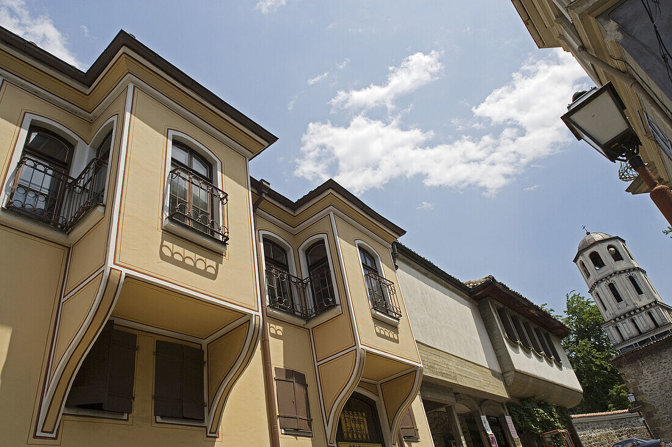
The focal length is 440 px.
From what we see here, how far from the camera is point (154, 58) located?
25.3ft

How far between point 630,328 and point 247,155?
67.1 metres

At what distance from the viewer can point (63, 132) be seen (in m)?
7.33

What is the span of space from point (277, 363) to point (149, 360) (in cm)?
278

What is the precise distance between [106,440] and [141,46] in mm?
6161

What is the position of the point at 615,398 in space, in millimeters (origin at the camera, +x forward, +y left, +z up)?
(37062, -23766, -14909)

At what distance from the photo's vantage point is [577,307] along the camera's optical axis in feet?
161

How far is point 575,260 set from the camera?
66250 mm

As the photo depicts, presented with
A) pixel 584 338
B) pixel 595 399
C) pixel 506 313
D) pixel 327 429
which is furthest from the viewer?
pixel 584 338

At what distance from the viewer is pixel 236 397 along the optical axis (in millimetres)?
7559

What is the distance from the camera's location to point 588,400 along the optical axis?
40.0 metres

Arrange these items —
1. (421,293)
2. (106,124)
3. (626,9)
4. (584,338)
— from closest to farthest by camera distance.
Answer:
1. (626,9)
2. (106,124)
3. (421,293)
4. (584,338)

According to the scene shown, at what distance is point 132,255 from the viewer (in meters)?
5.79

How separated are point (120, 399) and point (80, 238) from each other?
236 cm

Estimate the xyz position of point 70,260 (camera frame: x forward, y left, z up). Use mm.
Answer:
(6363, 3875, -535)

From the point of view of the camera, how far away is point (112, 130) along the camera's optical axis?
7.15 m

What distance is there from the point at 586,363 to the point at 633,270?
27.1 meters

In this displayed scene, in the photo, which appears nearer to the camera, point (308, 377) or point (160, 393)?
point (160, 393)

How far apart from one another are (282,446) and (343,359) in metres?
2.11

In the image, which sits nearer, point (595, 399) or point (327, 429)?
point (327, 429)

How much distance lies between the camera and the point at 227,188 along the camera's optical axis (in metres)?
8.39

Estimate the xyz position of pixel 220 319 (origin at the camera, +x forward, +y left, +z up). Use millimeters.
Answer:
(7051, 1863, -1552)

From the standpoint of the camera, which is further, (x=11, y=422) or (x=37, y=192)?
(x=37, y=192)
